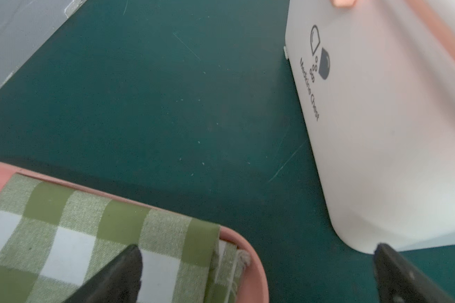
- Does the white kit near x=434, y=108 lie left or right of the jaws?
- Right
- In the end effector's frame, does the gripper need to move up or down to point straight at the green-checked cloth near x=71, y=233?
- Down
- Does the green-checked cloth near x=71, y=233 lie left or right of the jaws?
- Left
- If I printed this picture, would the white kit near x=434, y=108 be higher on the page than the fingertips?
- Yes
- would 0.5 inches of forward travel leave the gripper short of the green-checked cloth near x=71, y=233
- Yes
